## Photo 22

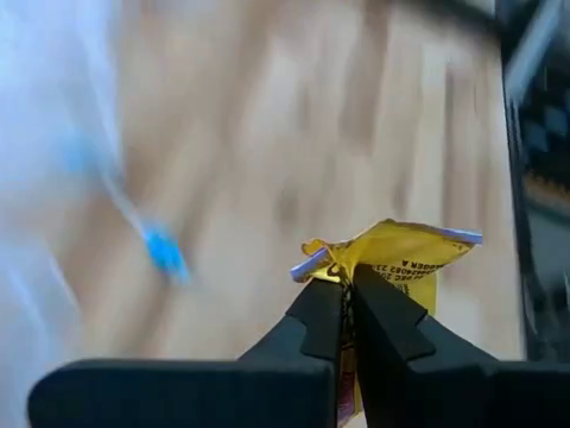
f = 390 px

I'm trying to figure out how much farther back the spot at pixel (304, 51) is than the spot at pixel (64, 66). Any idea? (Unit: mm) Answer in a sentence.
The additional distance from the camera to the spot at pixel (304, 51), beyond the spot at pixel (64, 66), is 95 millimetres.
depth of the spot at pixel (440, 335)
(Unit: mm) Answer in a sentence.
Relative to the camera, the spot at pixel (440, 335) sits at a depth of 64 millimetres.
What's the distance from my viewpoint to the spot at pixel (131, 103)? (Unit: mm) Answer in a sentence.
The camera sees the spot at pixel (131, 103) at a depth of 351 millimetres.
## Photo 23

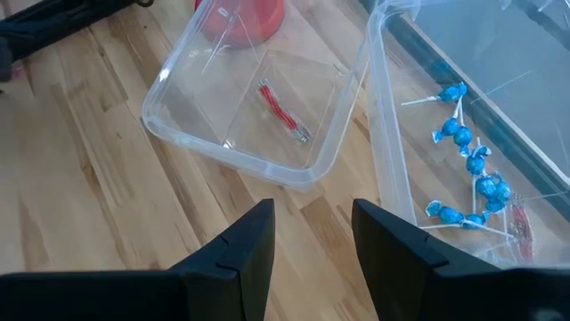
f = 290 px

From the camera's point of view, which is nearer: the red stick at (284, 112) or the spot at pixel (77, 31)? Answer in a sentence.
Comparing how far the red stick at (284, 112) and the spot at pixel (77, 31) are from the camera, the nearer is the red stick at (284, 112).
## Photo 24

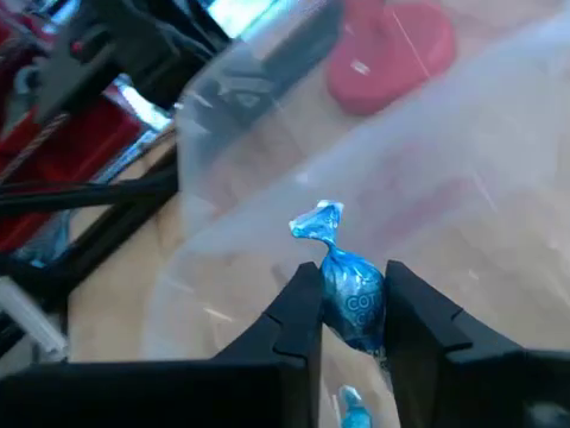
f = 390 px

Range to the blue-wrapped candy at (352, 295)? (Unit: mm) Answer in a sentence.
The blue-wrapped candy at (352, 295) sits 90 millimetres from the camera.
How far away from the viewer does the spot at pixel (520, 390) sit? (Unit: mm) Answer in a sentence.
From the lens, the spot at pixel (520, 390) is about 37 millimetres away.
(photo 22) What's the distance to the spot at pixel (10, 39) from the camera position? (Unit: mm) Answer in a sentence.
From where the picture was taken, the spot at pixel (10, 39) is about 347 millimetres away.
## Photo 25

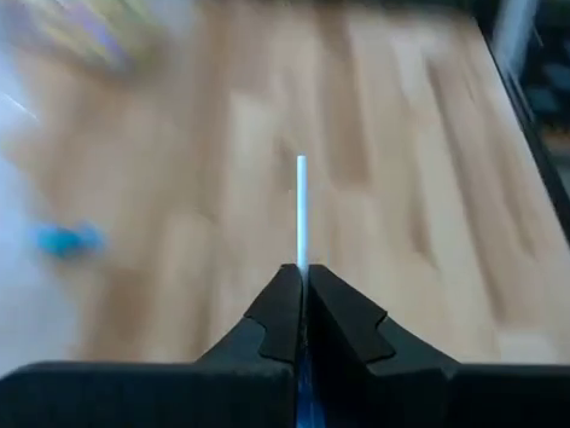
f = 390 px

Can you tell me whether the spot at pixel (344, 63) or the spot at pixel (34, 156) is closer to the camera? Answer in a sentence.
Between the spot at pixel (344, 63) and the spot at pixel (34, 156), the one that comes first in depth is the spot at pixel (34, 156).
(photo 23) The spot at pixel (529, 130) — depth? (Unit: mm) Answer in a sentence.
Relative to the camera, the spot at pixel (529, 130) sits at a depth of 389 millimetres.
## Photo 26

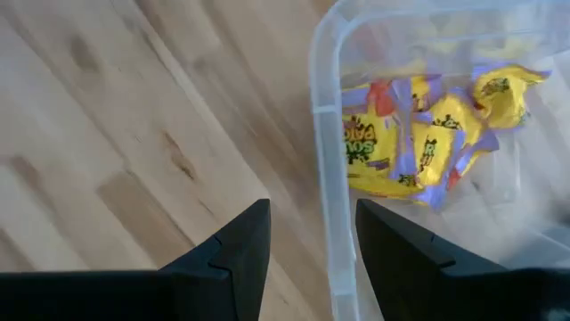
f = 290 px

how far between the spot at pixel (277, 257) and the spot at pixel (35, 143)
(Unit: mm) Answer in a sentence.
The distance separating the spot at pixel (277, 257) and the spot at pixel (35, 143) is roughly 249 millimetres.
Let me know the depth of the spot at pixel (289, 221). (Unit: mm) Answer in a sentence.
In camera coordinates, the spot at pixel (289, 221) has a depth of 287 millimetres.
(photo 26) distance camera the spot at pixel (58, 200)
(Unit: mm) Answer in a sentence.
The camera is separated from the spot at pixel (58, 200) by 268 millimetres.
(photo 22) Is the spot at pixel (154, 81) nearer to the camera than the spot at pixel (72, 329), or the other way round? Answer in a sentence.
In the comparison between the spot at pixel (72, 329) and the spot at pixel (154, 81), the closer to the camera is the spot at pixel (72, 329).
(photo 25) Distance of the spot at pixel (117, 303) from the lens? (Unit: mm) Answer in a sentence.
Measured from the camera, the spot at pixel (117, 303) is 277 millimetres away.
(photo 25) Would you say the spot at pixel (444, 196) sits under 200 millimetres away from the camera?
nope
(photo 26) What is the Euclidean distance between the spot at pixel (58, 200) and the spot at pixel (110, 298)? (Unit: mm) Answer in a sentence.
The real-world distance between the spot at pixel (58, 200) and the spot at pixel (110, 298) is approximately 305 millimetres.
